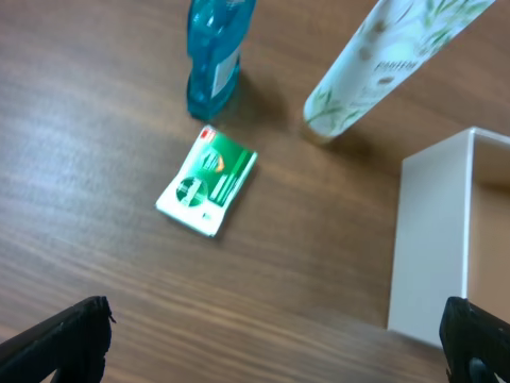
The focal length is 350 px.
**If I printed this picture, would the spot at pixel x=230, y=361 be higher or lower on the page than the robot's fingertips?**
Lower

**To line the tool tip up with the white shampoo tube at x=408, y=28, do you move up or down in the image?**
up

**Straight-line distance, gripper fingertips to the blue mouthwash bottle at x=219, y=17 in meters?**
0.20

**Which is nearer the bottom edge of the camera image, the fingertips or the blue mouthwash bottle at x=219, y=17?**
The fingertips

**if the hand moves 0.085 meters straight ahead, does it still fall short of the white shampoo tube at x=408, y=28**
Yes

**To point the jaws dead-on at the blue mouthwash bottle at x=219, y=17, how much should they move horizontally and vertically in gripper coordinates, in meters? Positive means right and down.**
-0.04, -0.08

